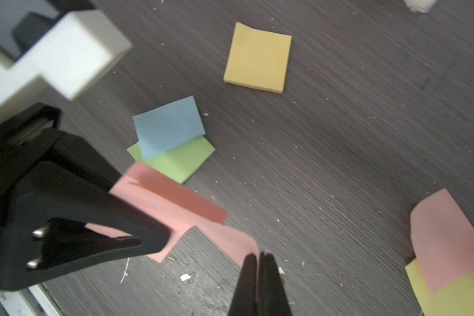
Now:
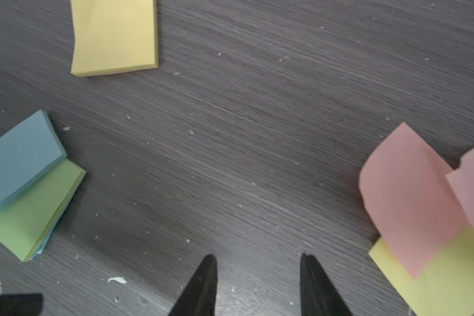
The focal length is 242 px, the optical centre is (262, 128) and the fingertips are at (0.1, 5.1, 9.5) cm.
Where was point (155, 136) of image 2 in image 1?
[269, 141]
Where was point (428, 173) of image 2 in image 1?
[457, 227]
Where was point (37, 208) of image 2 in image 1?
[176, 164]
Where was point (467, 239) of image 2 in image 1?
[473, 279]
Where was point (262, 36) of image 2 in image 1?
[360, 96]
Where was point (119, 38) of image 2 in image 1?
[259, 65]
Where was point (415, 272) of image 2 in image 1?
[434, 289]
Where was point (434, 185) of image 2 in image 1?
[460, 236]
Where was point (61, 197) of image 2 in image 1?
[194, 162]
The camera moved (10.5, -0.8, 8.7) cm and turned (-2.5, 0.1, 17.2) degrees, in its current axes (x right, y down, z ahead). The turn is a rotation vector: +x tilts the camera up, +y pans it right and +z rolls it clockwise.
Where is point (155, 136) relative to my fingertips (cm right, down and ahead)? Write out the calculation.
Same point in image 1: (269, 141)
Lens distortion: small
With the camera's turn undone = (269, 141) rotated by (2.5, -0.1, -17.2) degrees = (271, 128)
Parallax in x = 271 - 155 = 116 px
Pixels from centre = 271 - 262 = 9 px
Depth = (focal length * move right - pixels from centre * move ahead) / parallax = (242 * 10.5 - 9 * 8.7) / 116 = (2541 - 78.3) / 116 = 2462.7 / 116 = 21.2 cm
Right of the camera = (x - centre x) * depth / focal length = (155 - 262) * 21.2 / 242 = -9.4 cm
Down from the camera = (y - centre y) * depth / focal length = (136 - 128) * 21.2 / 242 = 0.7 cm
From the fingertips = (right, down, depth) - fingertips = (-9.4, 0.7, 21.2) - (0.1, 5.1, 9.5) = (-9.5, -4.4, 11.7) cm
Would the fingertips close on that exact spot? no
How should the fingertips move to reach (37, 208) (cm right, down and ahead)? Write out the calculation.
Same point in image 1: (176, 164)
Lens distortion: small
With the camera's turn undone = (176, 164) rotated by (2.5, -0.1, -17.2) degrees = (189, 177)
Parallax in x = 189 - 37 = 152 px
Pixels from centre = 189 - 262 = -73 px
Depth = (focal length * move right - pixels from centre * move ahead) / parallax = (242 * 10.5 - (-73) * 8.7) / 152 = (2541 - (-635.1)) / 152 = 3176.1 / 152 = 20.9 cm
Right of the camera ~ -19.4 cm
Down from the camera ~ 6.4 cm
From the fingertips = (right, down, depth) - fingertips = (-19.4, 6.4, 20.9) - (0.1, 5.1, 9.5) = (-19.5, 1.3, 11.4) cm
Would the fingertips close on that exact spot? no
